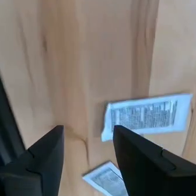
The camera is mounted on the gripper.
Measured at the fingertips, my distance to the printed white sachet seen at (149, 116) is 2.1 in.
